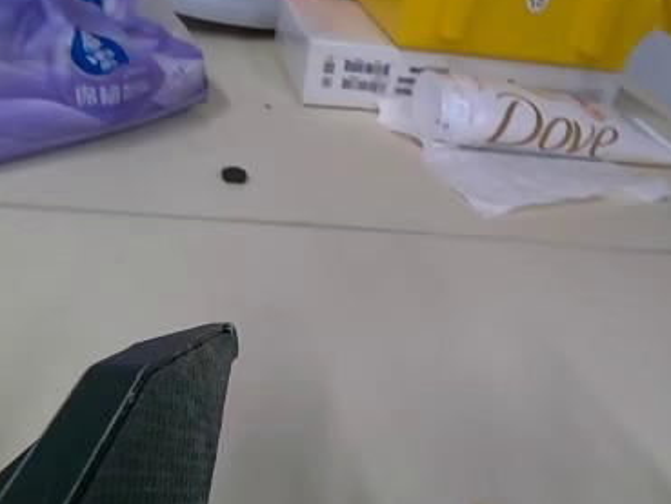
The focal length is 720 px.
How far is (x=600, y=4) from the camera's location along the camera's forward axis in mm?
405

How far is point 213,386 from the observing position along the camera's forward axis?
9.4 cm

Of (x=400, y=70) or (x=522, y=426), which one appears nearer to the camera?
(x=522, y=426)

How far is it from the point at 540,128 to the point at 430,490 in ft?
0.856

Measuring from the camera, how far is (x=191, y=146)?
338 mm

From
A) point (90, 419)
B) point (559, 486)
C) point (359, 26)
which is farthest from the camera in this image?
point (359, 26)

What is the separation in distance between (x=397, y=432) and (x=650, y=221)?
0.225 metres

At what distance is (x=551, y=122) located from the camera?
38.9 cm

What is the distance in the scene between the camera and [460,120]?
36.5 centimetres

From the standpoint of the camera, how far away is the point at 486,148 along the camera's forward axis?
377 mm

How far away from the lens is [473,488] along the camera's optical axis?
0.573ft

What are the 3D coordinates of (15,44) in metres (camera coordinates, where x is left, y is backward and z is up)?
(0.114, -0.278, 0.074)

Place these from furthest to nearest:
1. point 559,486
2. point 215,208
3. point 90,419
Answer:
point 215,208 → point 559,486 → point 90,419

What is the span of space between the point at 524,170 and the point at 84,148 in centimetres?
20.9

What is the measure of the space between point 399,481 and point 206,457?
95mm

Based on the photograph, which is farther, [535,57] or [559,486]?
[535,57]

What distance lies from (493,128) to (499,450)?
221 mm

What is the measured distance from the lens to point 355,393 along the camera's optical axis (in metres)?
0.200

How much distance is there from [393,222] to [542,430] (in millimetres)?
128

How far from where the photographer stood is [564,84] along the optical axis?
43.4 centimetres

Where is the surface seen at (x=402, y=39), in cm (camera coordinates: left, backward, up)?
(-3.6, -38.3, 11.0)

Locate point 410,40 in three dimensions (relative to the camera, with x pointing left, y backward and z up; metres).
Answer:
(-0.040, -0.385, 0.110)

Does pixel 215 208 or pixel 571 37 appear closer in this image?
pixel 215 208
